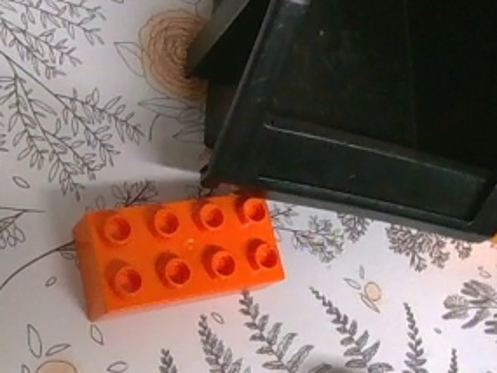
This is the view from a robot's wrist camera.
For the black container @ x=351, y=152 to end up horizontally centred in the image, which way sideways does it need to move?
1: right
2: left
2
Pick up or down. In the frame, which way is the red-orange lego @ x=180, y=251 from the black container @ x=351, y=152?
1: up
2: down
2
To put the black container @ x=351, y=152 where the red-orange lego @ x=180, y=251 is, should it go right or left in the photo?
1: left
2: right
1
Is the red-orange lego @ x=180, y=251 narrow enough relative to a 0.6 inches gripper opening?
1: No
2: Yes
1
